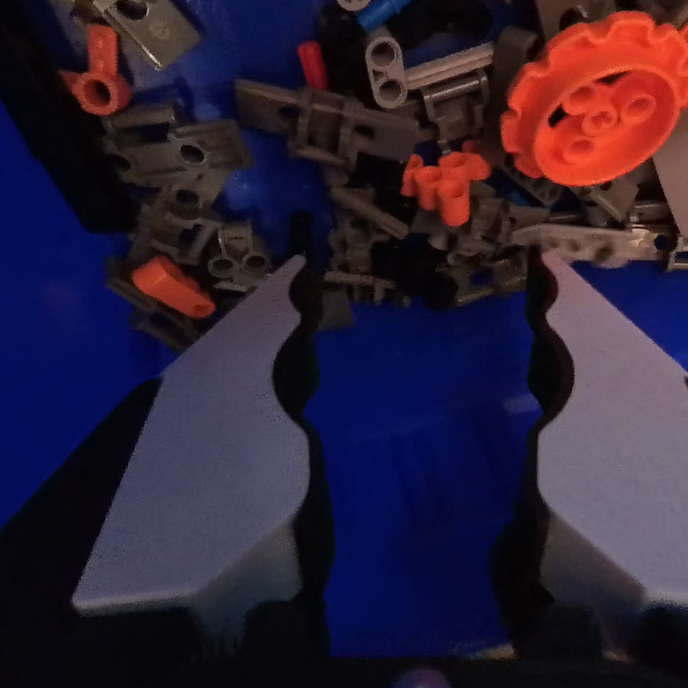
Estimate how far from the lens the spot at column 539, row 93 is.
Approximately 10.4 centimeters
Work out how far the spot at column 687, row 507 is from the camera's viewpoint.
Approximately 6.6 centimeters
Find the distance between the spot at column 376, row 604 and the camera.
Approximately 13.1 centimeters
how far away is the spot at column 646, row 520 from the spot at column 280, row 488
Approximately 4.6 centimeters
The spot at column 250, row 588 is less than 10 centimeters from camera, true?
Yes
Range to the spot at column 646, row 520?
Approximately 6.6 centimeters
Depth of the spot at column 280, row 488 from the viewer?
Approximately 7.7 centimeters
